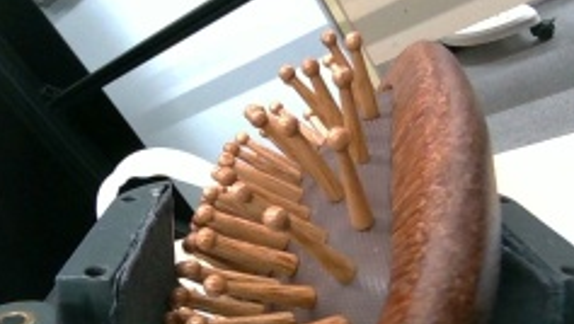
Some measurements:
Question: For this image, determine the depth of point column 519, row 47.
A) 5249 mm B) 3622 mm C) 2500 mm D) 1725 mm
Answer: D)

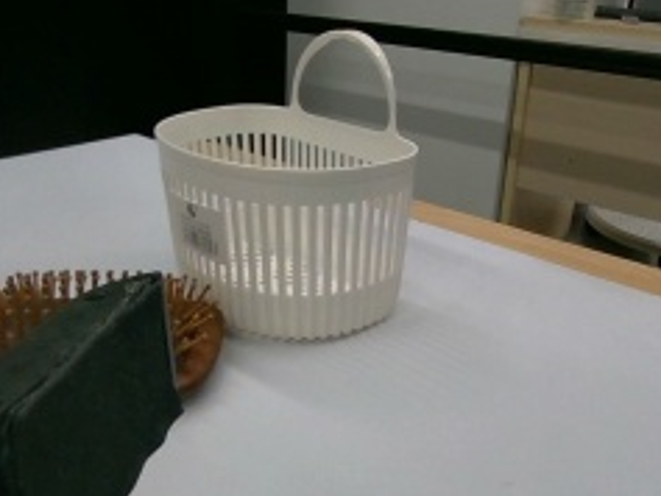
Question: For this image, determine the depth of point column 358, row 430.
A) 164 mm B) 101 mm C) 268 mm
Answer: C)

